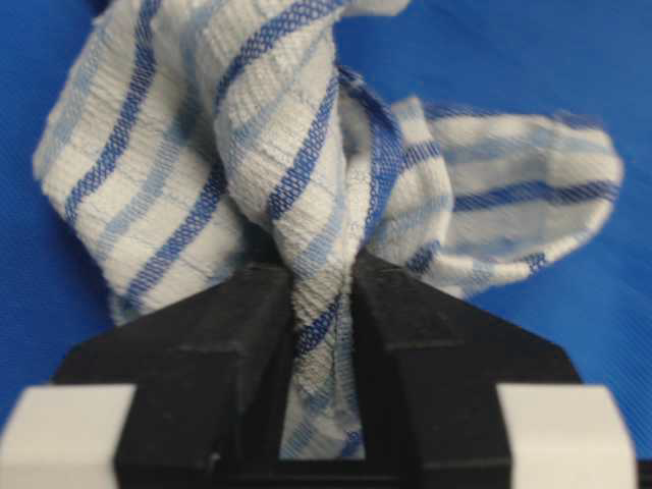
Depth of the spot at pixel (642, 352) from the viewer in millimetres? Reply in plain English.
About 168 millimetres.
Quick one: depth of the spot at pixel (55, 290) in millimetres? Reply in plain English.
I'd estimate 158 millimetres.
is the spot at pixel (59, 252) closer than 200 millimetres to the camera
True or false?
True.
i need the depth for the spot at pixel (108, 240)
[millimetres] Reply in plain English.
Somewhere near 150 millimetres.
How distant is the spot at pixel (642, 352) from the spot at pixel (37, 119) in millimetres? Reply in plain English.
About 167 millimetres.
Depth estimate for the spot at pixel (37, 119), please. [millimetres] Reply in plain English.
About 164 millimetres from the camera.
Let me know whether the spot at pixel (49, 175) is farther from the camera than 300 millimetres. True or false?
False.
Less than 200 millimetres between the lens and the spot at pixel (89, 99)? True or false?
True.
